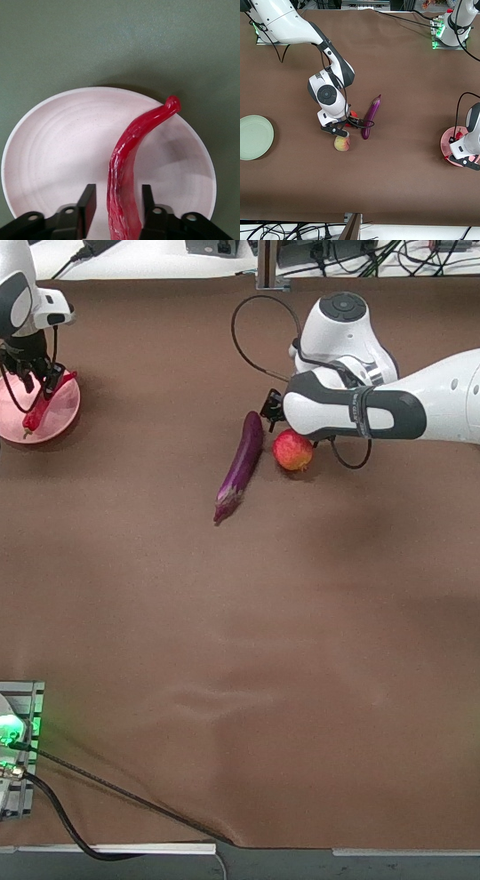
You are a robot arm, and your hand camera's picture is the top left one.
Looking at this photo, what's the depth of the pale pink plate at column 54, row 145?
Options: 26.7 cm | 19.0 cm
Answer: 19.0 cm
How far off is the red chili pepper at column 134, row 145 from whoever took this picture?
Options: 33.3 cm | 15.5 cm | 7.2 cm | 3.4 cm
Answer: 15.5 cm
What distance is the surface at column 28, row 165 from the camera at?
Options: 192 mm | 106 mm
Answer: 192 mm
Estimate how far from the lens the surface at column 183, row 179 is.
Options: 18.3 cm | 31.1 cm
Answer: 18.3 cm
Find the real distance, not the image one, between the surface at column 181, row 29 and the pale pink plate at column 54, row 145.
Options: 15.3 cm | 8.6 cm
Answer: 15.3 cm
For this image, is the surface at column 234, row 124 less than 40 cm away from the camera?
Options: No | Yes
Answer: Yes
